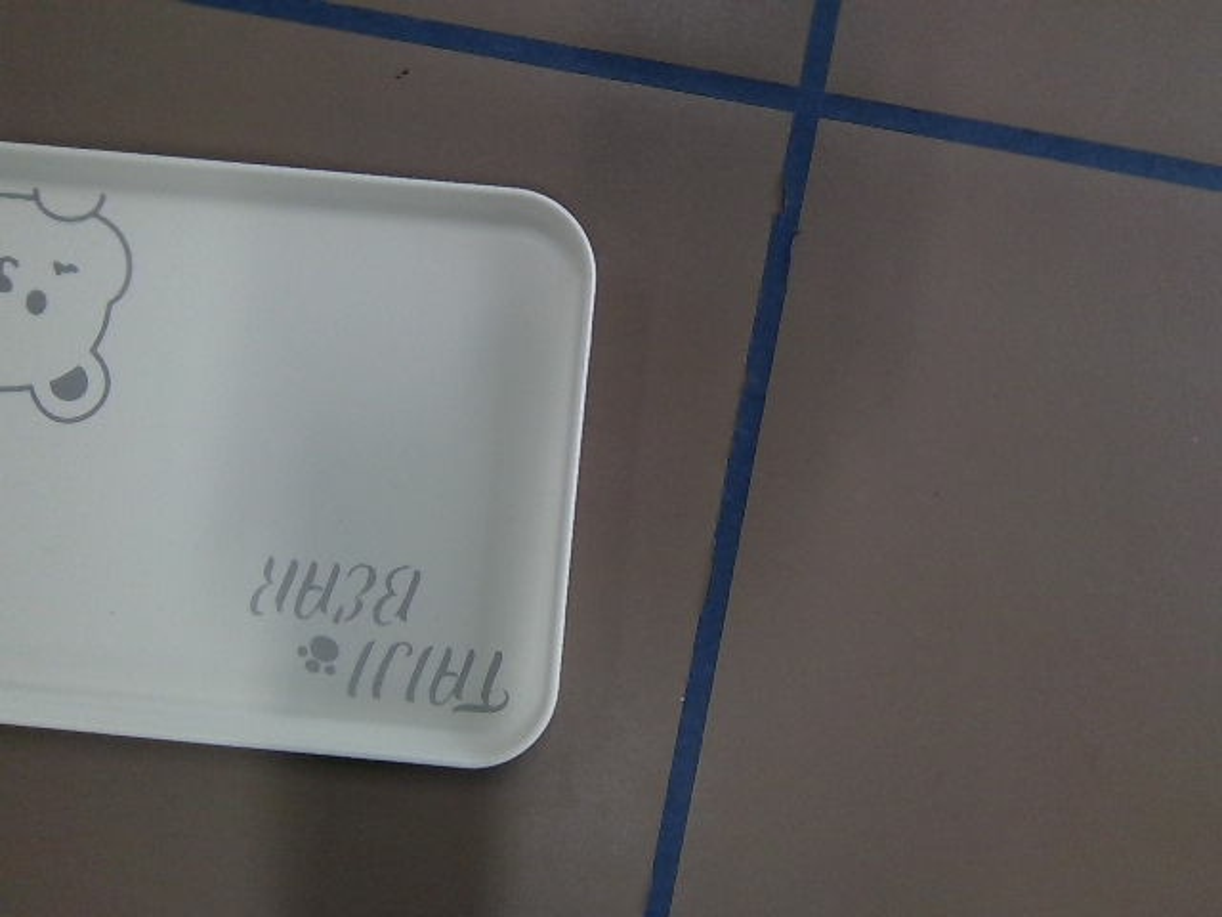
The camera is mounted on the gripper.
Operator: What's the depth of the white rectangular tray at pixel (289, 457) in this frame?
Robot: That's 34.8 cm.
